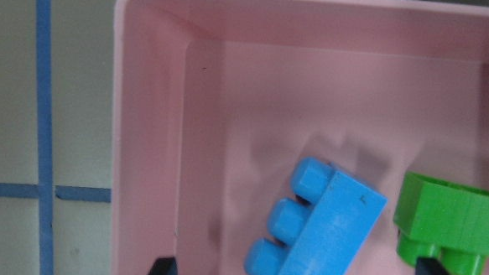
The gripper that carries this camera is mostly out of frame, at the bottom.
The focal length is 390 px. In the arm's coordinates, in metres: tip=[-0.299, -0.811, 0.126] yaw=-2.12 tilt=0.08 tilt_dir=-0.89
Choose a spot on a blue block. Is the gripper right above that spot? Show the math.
Blue block: at (321, 234)
Spot straight below the gripper: (285, 204)
Error right in the picture ≈ 0.023 m
Error up in the picture ≈ -0.018 m
Picture right, in the arm's axes = (cos(yaw), sin(yaw)) = (cos(-2.12), sin(-2.12)) = (-0.522, -0.853)
Picture up, in the arm's axes = (-sin(yaw), cos(yaw)) = (0.853, -0.522)
Move = error right × picture right + error up × picture up = 0.023 × (-0.522, -0.853) + (-0.018) × (0.853, -0.522) = (-0.027, -0.010) m
Goal = tip + move = (-0.299, -0.811) + (-0.027, -0.010) = (-0.326, -0.821) m
Distance to move = √((-0.027)² + (-0.010)²) = 0.029 m
Lined up (within 0.02 m)? 0.029 ≥ 0.02, so no
